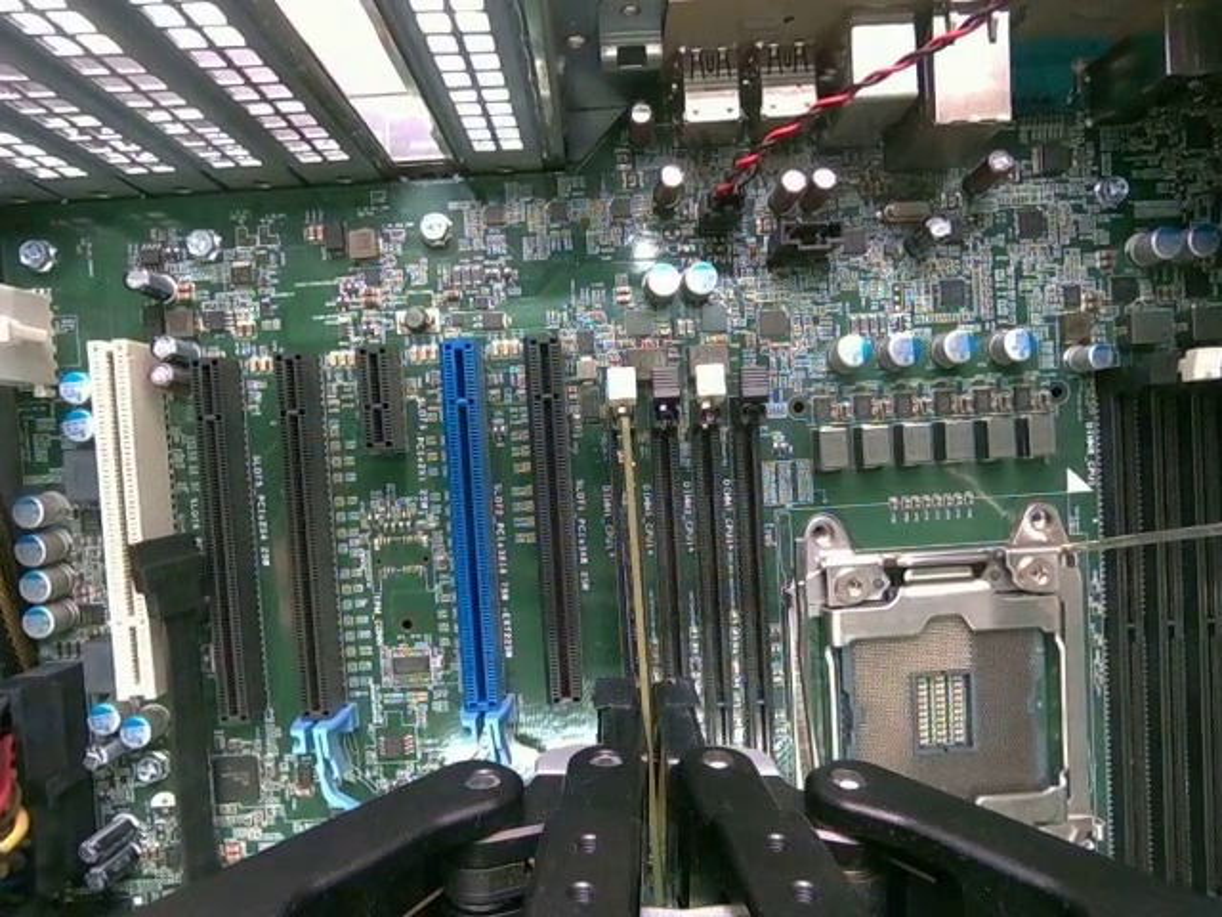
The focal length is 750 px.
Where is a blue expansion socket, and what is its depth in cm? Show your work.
Position in the image: (464, 419)
Edges: (462, 338), (487, 725)
Size in pixels = √((487 - 462)² + (725 - 338)²) = 388 px
Physical size ≈ 9.4 cm
Distance from the camera = focal length · physical size / size in pixels = 750 · 9.4 / 388 = 18.2 cm
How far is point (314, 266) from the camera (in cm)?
19.0
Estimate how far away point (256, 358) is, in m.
0.19
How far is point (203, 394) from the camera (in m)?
0.18
